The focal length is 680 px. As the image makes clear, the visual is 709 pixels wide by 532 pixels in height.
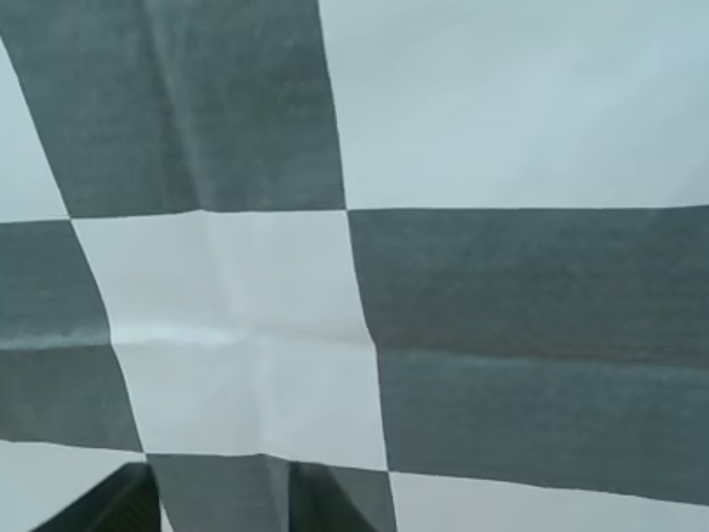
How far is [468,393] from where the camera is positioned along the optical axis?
13.18 inches

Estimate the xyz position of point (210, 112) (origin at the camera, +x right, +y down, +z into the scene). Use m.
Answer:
(-0.065, -0.068, 0.302)

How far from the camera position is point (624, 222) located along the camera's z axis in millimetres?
269

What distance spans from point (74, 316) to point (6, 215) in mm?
68

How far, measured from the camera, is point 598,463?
0.33 metres

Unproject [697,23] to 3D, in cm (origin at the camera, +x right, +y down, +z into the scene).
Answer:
(11.2, -7.9, 23.5)

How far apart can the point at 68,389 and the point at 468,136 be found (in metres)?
0.29

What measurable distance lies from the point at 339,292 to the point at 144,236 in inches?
4.22

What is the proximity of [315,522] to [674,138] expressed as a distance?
215 millimetres

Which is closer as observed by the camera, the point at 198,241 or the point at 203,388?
the point at 198,241

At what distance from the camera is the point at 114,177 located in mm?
332

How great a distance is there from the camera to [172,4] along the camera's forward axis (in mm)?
285

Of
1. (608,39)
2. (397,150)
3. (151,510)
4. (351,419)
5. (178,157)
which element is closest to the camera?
(151,510)

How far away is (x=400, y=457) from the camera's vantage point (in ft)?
1.20

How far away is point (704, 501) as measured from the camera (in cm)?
32.1

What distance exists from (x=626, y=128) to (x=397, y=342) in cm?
14.0

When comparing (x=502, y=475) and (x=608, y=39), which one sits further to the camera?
(x=502, y=475)

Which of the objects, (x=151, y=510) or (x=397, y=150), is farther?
(x=397, y=150)

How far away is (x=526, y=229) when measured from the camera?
283mm

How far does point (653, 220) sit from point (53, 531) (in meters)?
0.24

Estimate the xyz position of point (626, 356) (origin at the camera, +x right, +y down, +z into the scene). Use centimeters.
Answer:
(11.6, 4.0, 29.9)

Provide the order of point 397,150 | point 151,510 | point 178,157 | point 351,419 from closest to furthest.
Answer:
point 151,510 → point 397,150 → point 178,157 → point 351,419

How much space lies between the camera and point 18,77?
31.8 centimetres
